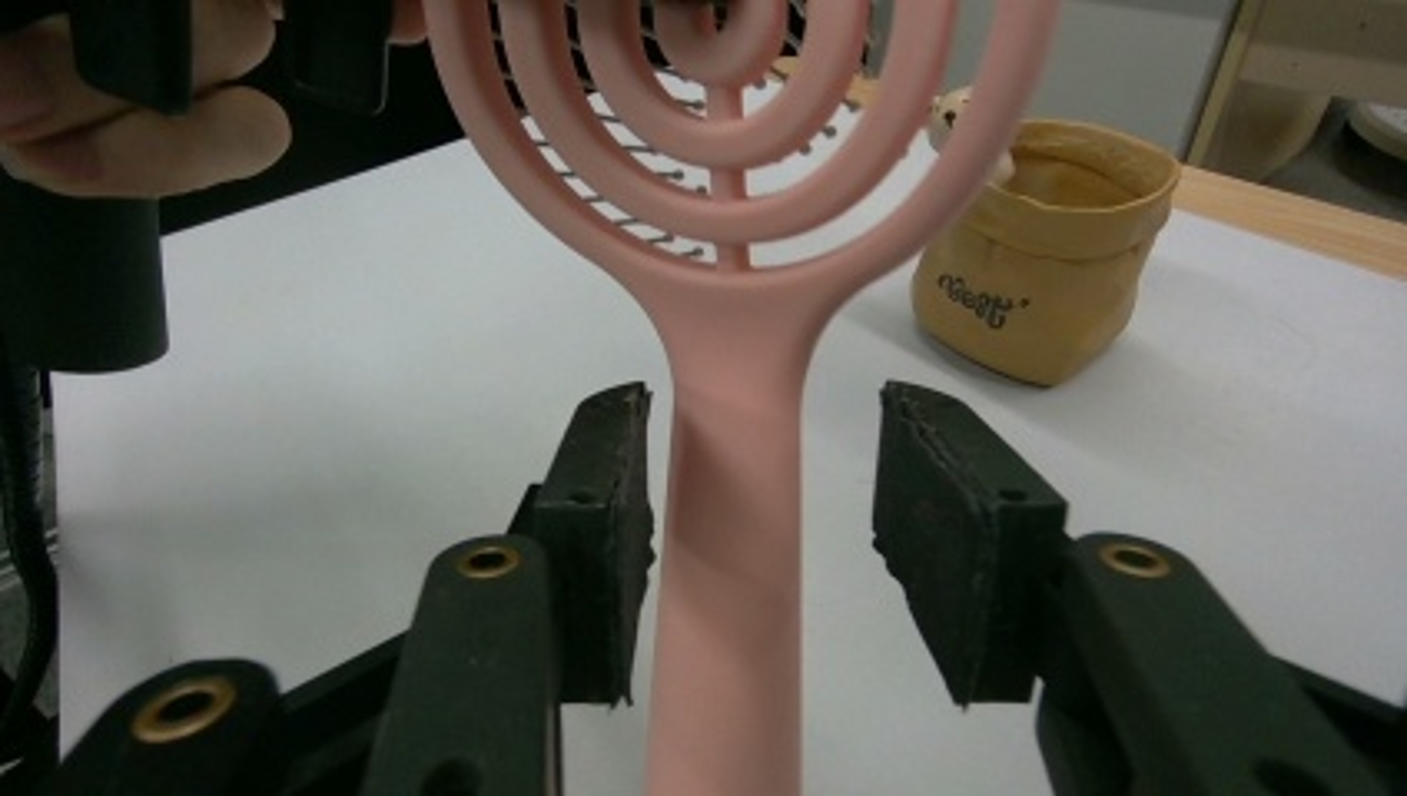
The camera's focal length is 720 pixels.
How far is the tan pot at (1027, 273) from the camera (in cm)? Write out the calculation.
Physical size ~ 9.8 cm
Opposite edges: (987, 366), (1104, 132)
Size in the image = sqrt((1104 - 987)**2 + (366 - 132)**2) = 262 px
Distance from the camera = focal length * physical size / size in the image = 720 * 9.8 / 262 = 26.9 cm
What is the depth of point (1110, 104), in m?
1.28
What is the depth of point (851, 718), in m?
0.19
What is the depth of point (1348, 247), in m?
0.36
